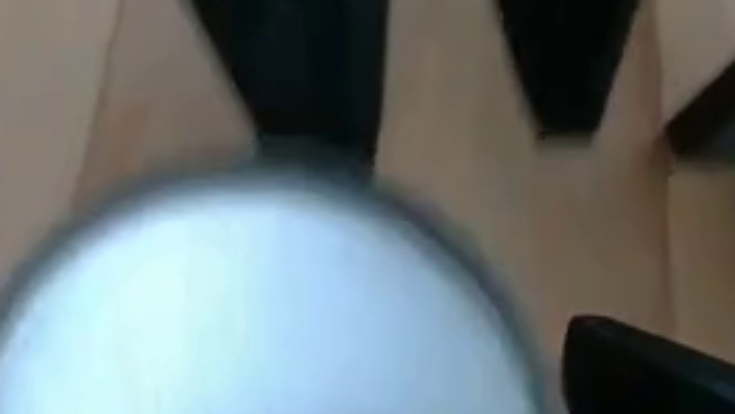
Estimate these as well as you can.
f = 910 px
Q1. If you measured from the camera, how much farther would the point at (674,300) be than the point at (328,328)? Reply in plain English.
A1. The depth gap between the point at (328,328) and the farther point at (674,300) is 12.3 centimetres.

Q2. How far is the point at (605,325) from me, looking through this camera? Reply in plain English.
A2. Along the camera's viewing axis, the point at (605,325) is 10.9 centimetres out.

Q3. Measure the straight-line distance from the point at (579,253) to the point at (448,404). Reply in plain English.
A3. A straight line from the point at (579,253) to the point at (448,404) would be 13.0 centimetres long.

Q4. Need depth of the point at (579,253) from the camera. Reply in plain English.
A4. Judging by eye, the point at (579,253) is 22.5 centimetres from the camera.

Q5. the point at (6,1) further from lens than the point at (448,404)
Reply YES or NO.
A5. YES

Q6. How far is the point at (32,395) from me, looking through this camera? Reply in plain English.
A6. From the lens, the point at (32,395) is about 8.9 centimetres away.

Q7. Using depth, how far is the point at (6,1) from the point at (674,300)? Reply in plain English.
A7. The 3D distance between the point at (6,1) and the point at (674,300) comes to 17.6 centimetres.

